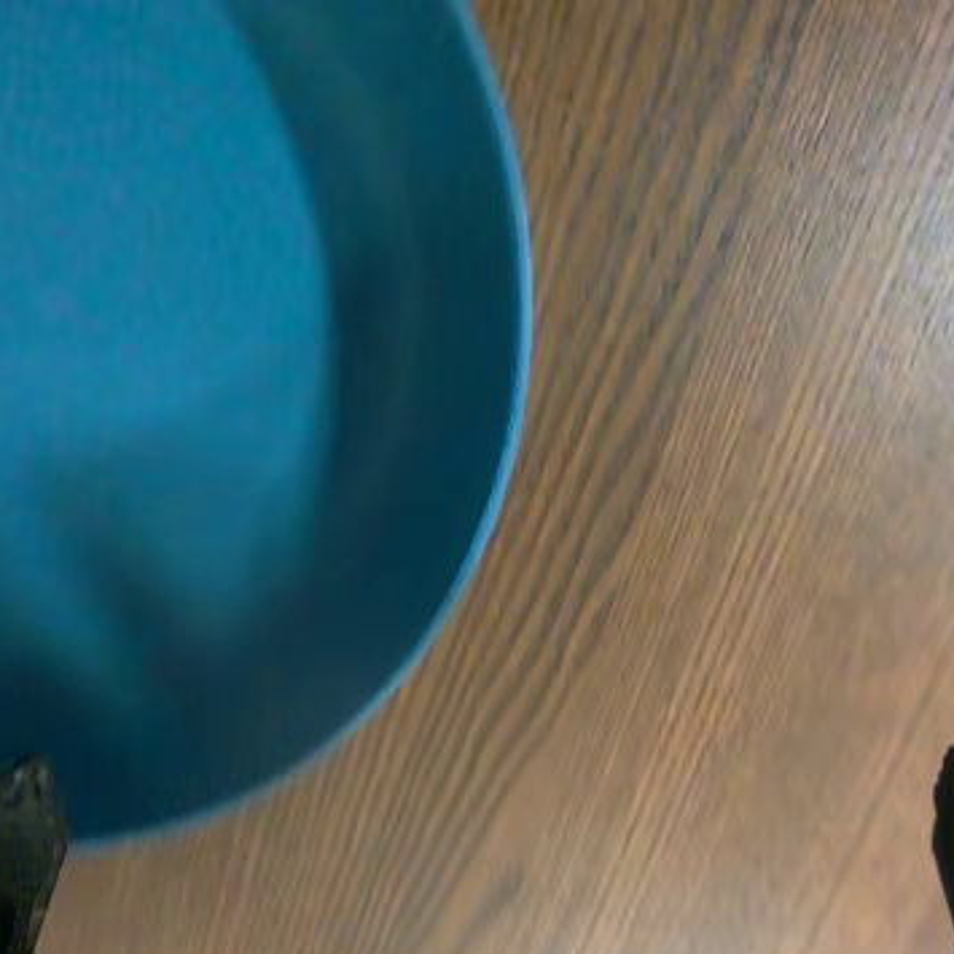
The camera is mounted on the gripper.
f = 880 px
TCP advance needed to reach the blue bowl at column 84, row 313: 0.116 metres
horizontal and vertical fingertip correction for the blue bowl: left: 0.087 metres, then up: 0.025 metres
